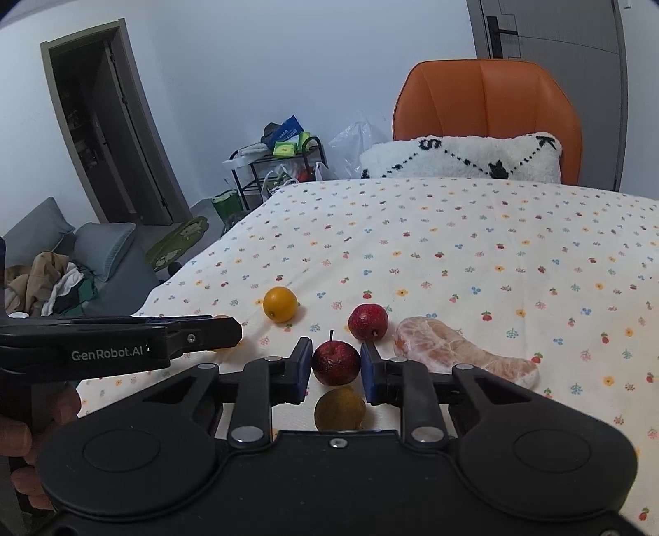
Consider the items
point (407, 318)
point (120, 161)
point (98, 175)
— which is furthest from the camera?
point (98, 175)

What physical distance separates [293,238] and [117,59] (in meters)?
2.805

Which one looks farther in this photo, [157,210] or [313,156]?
[157,210]

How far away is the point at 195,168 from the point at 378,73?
1785 mm

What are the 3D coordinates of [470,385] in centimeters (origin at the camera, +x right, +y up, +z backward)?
(3.7, -3.2, -7.6)

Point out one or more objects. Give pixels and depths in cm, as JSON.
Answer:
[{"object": "brownish-yellow round fruit", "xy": [340, 408], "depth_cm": 13.8}, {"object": "dark red apple", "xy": [336, 365], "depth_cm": 12.2}]

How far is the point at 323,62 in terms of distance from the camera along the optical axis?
4.918ft

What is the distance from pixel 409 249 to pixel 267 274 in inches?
5.11

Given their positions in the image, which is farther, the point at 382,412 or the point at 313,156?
the point at 313,156

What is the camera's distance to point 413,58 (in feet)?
4.307

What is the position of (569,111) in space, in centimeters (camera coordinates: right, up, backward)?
(53.7, 37.3, -48.5)

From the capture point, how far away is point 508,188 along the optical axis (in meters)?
0.319

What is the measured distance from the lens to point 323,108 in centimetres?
169.7

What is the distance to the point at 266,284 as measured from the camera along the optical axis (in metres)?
0.266

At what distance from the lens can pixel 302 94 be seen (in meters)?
1.681

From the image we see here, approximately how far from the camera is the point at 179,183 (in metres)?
2.411

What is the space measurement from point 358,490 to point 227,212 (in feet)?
7.260

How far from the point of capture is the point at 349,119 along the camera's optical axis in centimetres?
169.0
